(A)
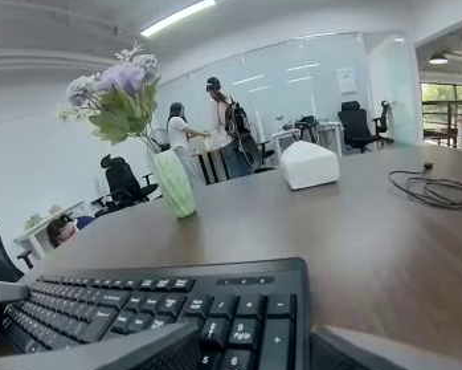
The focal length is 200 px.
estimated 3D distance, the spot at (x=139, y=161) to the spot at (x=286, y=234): 4.3m
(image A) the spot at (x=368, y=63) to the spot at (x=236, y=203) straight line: 4.1m
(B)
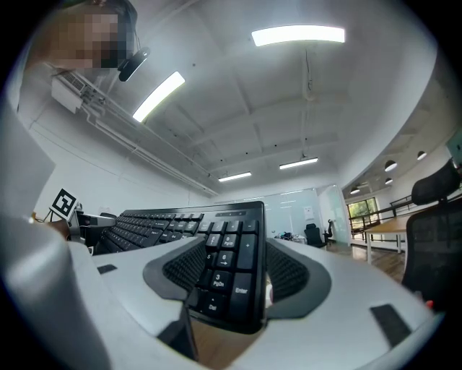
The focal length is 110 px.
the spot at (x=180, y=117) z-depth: 2.4m
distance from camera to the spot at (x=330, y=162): 3.4m
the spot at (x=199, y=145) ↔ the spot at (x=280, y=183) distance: 3.3m
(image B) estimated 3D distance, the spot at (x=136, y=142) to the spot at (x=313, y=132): 5.2m
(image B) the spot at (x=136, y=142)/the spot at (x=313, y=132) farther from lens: The spot at (x=313, y=132)
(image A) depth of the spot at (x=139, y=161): 4.0m
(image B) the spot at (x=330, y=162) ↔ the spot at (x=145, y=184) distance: 6.3m
